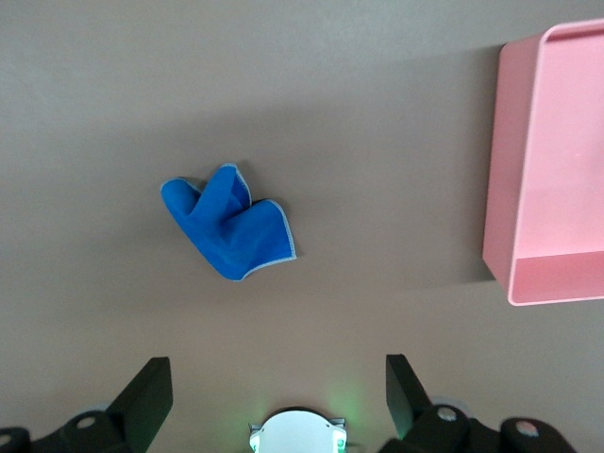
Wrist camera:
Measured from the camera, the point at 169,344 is 632mm away.
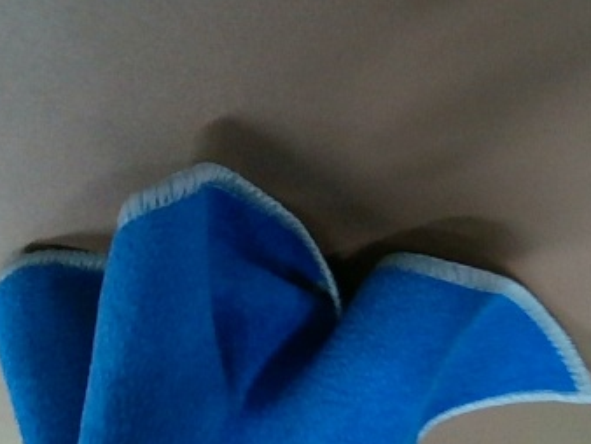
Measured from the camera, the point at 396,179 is 185mm away.
